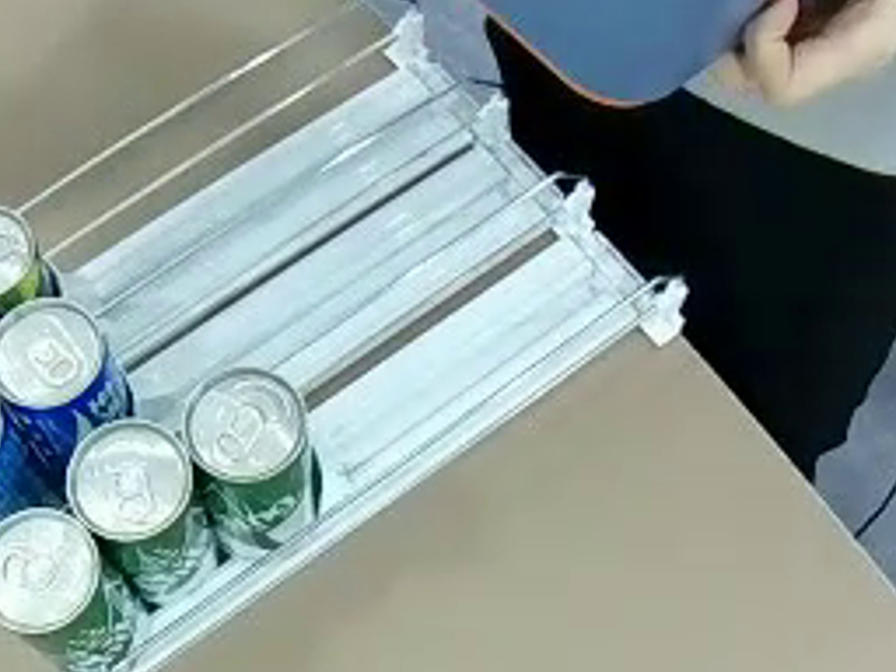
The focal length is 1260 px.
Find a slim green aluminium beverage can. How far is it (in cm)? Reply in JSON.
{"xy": [243, 414], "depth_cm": 51.9}
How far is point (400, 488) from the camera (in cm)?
64.3
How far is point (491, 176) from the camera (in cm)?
70.4
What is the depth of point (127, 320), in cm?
68.6
